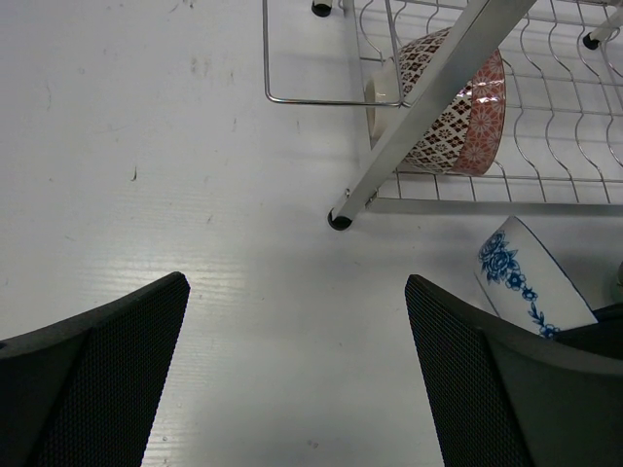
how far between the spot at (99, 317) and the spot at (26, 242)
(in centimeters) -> Straight line: 28.6 cm.
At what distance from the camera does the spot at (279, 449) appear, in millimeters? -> 306 mm, roughly.
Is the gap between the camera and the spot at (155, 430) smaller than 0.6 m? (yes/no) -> Yes.
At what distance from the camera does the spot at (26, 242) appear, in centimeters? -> Around 31.5 cm.
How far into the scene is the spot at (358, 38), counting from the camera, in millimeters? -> About 439 mm.
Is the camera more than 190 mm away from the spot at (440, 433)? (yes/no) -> No.
